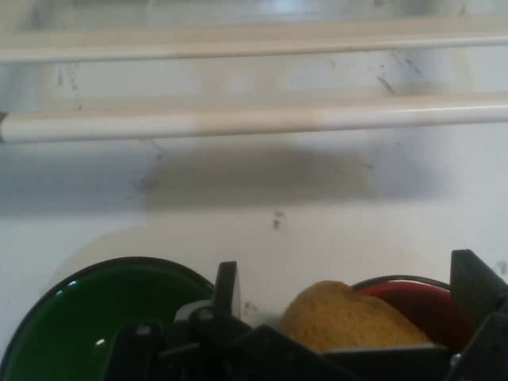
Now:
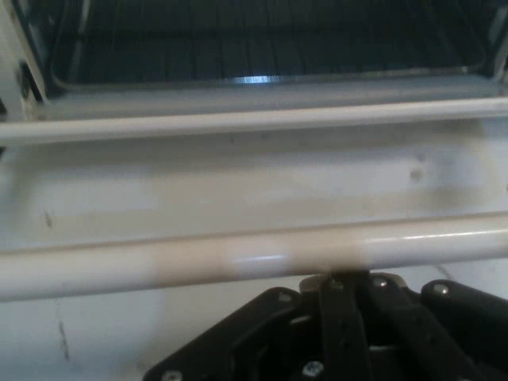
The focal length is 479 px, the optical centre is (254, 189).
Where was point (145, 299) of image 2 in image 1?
[145, 98]
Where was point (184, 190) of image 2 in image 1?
[177, 16]
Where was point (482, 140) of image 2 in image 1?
out of view
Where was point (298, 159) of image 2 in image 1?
out of view
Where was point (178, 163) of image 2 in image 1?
out of view
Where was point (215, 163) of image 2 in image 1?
out of view
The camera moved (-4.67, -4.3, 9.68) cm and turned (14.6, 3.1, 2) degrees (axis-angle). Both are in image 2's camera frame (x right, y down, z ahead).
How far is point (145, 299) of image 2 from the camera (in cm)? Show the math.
In image 1: (145, 98)
Lens distortion: small
Without the rotation = (145, 98) rotated by (-14.6, -3.1, -2) degrees = (118, 225)
Disparity in y = 225 - 299 = -74 px
Pixels from centre = 225 - 189 = 36 px
Depth = (focal length * move down - pixels from centre * move ahead) / disparity = (479 * (-4.3) - 36 * 9.68) / (-74) = (-2059.7 - 348.48) / (-74) = -2408.18 / (-74) = 32.5 cm
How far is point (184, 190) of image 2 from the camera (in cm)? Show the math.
In image 1: (177, 16)
Lens distortion: small
Without the rotation = (177, 16) rotated by (-14.6, -3.1, -2) degrees = (151, 147)
Disparity in y = 147 - 190 = -43 px
Pixels from centre = 147 - 189 = -42 px
Depth = (focal length * move down - pixels from centre * move ahead) / disparity = (479 * (-4.3) - (-42) * 9.68) / (-43) = (-2059.7 - (-406.56)) / (-43) = -1653.14 / (-43) = 38.4 cm
